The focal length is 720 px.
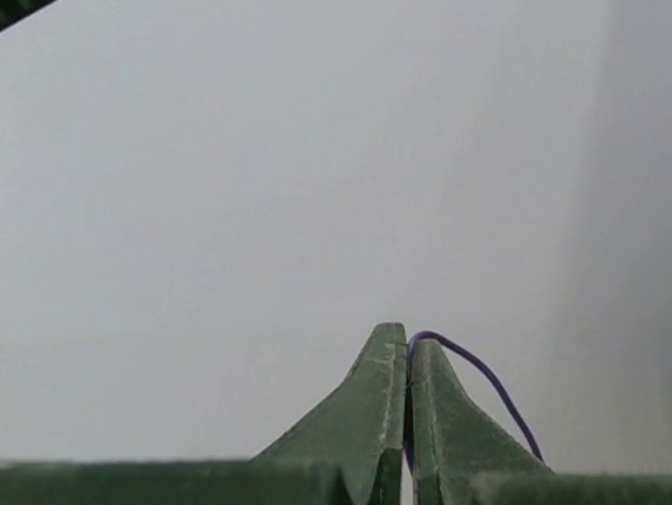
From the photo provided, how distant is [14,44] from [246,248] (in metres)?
0.25

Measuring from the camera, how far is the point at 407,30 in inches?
26.87

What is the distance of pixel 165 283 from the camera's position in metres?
0.65

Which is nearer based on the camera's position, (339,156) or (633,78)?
(339,156)

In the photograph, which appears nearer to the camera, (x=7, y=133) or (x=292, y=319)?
(x=7, y=133)

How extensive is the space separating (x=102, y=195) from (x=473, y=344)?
37.7 cm

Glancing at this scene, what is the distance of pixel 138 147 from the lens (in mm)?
639

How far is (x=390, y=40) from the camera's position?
0.68m

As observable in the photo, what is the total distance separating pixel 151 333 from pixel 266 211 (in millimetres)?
147

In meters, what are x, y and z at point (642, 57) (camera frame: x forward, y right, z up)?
(0.739, 0.330, 0.210)

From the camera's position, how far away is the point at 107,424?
2.132 feet

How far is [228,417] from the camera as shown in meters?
0.67

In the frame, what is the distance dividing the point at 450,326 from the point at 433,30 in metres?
0.29

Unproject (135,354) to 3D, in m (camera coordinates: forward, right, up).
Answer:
(0.651, -0.174, -0.090)

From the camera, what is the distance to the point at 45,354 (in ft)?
2.08

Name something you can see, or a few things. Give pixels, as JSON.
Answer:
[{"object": "cable", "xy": [495, 382]}]

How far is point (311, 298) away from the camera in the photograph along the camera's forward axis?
0.68 metres

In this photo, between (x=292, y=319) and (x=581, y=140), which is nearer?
(x=292, y=319)
